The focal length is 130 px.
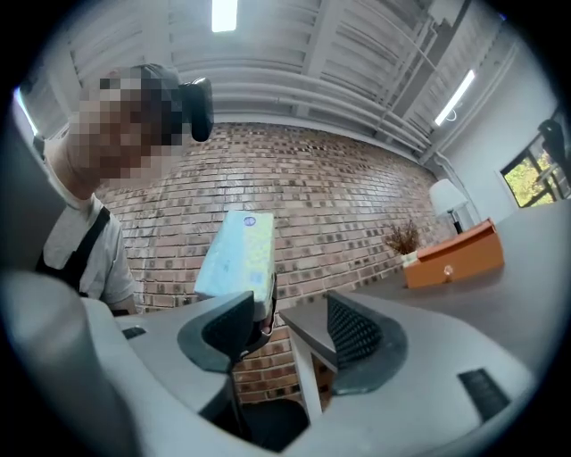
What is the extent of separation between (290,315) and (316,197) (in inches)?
27.79

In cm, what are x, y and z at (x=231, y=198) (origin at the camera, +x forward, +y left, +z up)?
(73.6, 32.1, 16.4)

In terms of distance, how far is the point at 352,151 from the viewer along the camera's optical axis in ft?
4.260

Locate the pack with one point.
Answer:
(236,253)

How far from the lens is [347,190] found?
96.4 cm

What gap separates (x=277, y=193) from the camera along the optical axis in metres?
0.815

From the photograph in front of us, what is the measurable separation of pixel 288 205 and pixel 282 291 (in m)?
0.470

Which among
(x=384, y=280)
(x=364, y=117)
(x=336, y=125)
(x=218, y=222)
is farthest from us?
(x=336, y=125)

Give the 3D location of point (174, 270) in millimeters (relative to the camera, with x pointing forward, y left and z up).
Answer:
(506, 527, -201)

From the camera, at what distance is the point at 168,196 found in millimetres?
658

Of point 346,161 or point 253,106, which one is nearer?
point 346,161

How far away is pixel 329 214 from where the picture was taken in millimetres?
822

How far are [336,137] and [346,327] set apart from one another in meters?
1.823

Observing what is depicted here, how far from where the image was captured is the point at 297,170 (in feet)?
3.092

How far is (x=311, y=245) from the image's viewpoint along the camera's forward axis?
706 mm

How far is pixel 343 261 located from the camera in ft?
2.307

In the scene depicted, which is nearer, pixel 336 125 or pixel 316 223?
pixel 316 223

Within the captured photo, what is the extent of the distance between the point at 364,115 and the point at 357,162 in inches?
39.46
